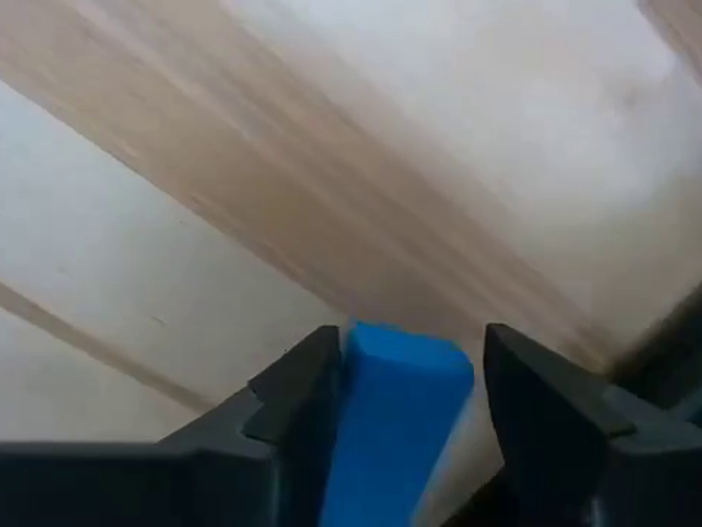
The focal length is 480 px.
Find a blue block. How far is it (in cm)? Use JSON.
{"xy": [407, 371], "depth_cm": 9.2}
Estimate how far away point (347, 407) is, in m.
0.094
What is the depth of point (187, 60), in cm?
8.5
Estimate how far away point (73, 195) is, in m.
0.093
